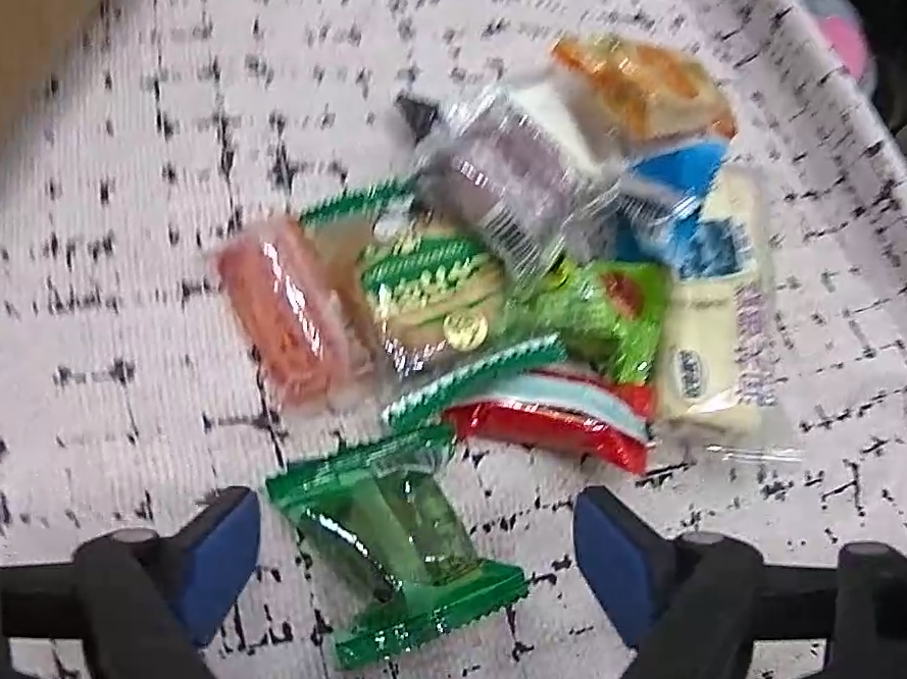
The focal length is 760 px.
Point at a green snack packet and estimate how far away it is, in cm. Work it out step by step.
Position in the image: (372, 512)
Opposite edges: (359, 445), (438, 635)
Size in pixels = √((438 - 359)² + (635 - 445)²) = 206 px
Physical size ≈ 5.4 cm
Depth = focal length × physical size / size in pixels = 760 × 5.4 / 206 = 19.9 cm
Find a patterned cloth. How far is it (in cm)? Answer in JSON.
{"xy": [66, 387], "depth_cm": 20.1}
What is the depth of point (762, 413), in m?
0.238
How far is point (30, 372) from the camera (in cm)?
19.8
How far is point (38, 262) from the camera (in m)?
0.214
